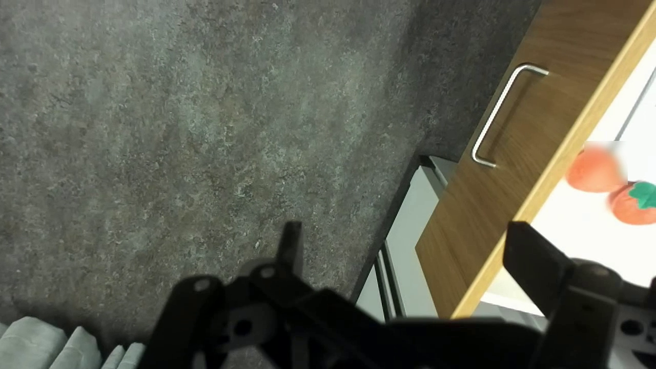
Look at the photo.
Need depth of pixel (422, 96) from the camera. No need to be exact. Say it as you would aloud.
one hundred sixteen centimetres
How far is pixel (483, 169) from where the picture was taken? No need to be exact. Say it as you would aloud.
forty-two centimetres
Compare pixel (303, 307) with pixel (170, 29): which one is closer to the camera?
pixel (303, 307)
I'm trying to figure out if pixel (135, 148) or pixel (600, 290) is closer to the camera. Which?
pixel (600, 290)
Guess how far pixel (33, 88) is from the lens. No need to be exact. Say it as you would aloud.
one hundred sixteen centimetres
